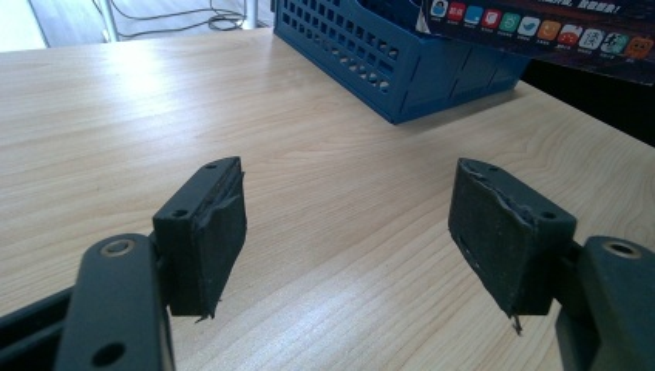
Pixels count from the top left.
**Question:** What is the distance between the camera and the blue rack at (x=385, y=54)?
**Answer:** 32.8cm

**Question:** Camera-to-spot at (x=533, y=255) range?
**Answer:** 7.3cm

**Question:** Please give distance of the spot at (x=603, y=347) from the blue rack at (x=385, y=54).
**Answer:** 31.3cm

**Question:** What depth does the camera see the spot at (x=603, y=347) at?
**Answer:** 5.5cm

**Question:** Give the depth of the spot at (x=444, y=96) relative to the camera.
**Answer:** 37.3cm

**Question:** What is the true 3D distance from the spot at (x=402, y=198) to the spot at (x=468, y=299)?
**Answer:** 9.0cm

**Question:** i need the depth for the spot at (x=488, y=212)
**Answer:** 8.6cm

